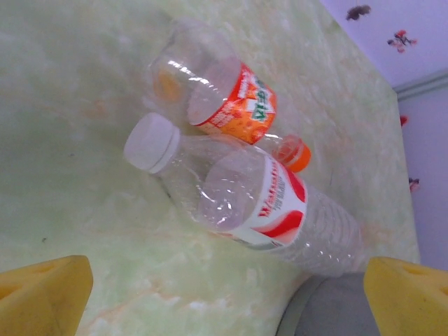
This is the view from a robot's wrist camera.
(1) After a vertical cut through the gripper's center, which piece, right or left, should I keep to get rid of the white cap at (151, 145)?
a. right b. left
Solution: a
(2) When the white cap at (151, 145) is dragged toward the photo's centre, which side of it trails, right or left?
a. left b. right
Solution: a
